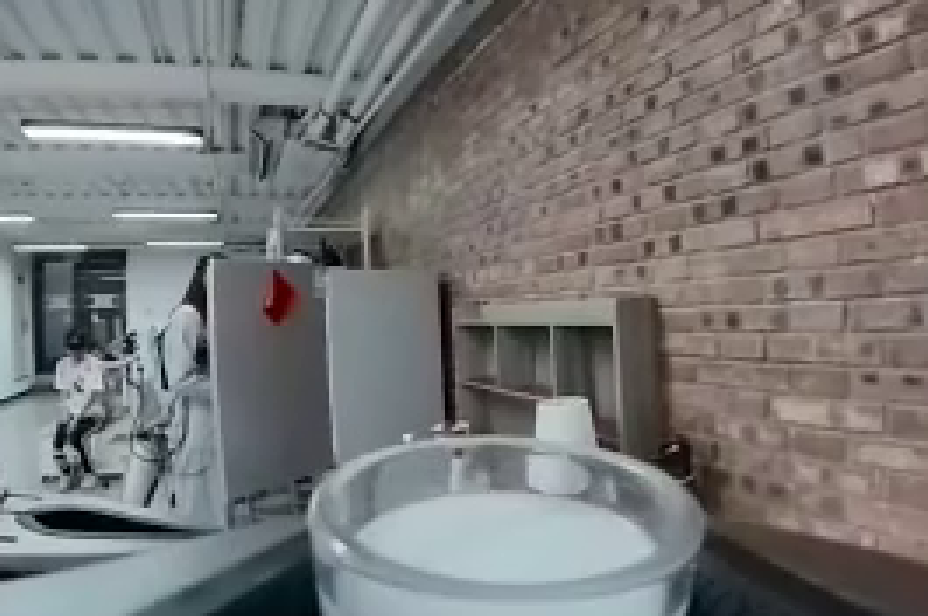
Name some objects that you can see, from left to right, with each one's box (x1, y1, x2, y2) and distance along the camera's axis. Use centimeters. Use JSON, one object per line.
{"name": "white partition panel", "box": [210, 259, 333, 514], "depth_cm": 179.4}
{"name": "white partition panel", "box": [322, 270, 445, 462], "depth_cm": 215.0}
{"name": "wooden shelf", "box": [469, 294, 651, 329], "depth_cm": 130.0}
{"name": "white lamp", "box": [525, 396, 595, 497], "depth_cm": 110.0}

